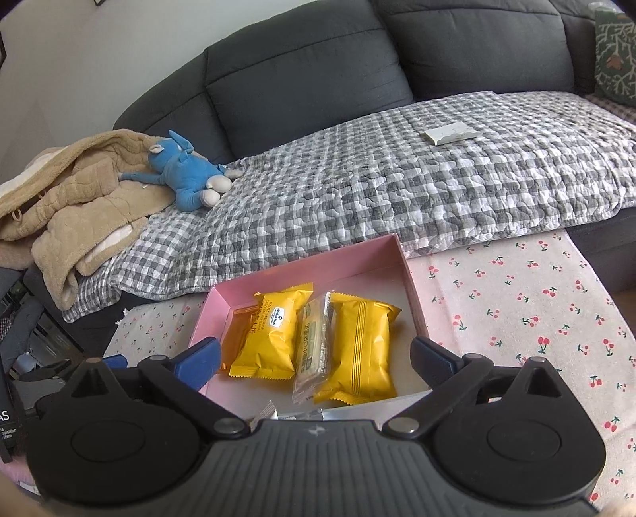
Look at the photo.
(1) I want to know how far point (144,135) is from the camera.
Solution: 826 millimeters
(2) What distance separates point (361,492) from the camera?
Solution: 38 millimeters
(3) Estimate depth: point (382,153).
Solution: 449 millimeters
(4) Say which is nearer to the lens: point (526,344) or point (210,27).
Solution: point (526,344)
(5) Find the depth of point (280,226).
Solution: 425 millimeters
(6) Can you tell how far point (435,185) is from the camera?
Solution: 342 millimeters
